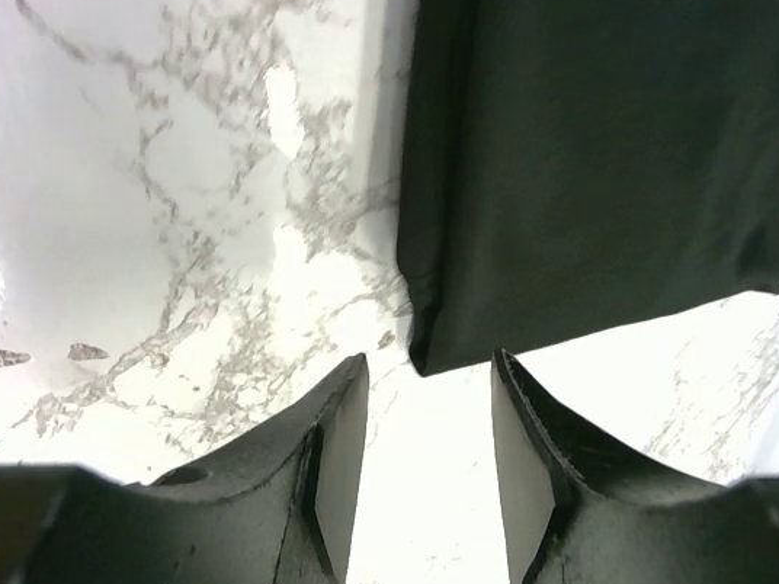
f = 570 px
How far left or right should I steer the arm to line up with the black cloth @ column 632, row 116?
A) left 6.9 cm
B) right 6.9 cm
B)
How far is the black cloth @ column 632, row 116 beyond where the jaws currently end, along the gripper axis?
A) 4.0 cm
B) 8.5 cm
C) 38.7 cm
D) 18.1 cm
B)
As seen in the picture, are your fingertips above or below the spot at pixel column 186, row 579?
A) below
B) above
B)
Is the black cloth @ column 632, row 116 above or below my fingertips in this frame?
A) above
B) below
A)
